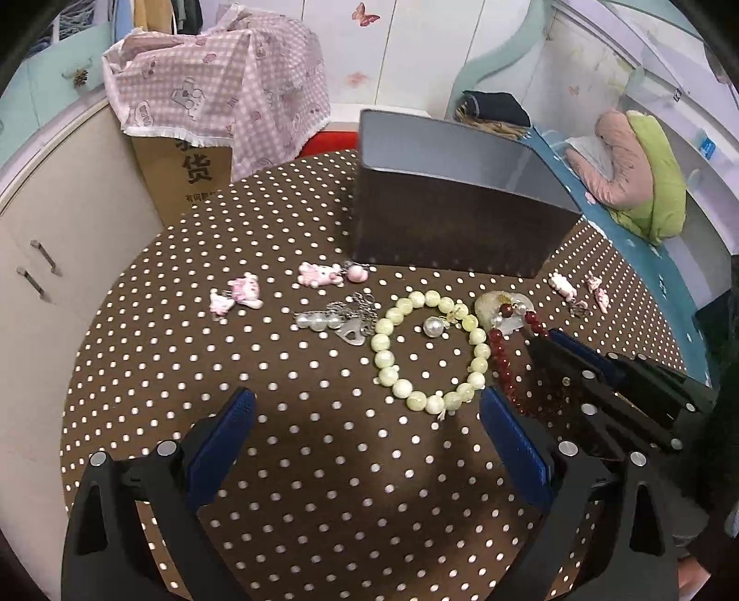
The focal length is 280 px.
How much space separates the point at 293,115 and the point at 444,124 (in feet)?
2.974

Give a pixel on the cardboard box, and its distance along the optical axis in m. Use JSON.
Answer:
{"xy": [184, 180], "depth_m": 0.701}

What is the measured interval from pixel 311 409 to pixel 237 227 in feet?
0.461

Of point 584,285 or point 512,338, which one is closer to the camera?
point 512,338

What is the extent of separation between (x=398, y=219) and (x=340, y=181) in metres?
0.108

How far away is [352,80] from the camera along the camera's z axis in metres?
1.057

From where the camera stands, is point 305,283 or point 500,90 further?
point 500,90

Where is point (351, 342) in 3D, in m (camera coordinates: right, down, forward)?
(-0.010, 0.017, 0.151)

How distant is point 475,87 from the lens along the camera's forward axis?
1.070m

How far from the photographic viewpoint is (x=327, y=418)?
12.9 centimetres

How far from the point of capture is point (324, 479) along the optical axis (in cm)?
11.3

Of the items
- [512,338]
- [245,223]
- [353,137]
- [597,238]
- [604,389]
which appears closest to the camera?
[604,389]

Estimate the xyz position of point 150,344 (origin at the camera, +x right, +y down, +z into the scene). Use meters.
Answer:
(-0.132, 0.021, 0.132)

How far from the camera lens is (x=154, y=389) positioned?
12.0 cm

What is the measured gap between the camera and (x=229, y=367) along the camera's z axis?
13.5 centimetres

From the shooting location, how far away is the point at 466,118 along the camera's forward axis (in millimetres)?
1076

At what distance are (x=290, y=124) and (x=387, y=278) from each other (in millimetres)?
923

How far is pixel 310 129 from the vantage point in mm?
951
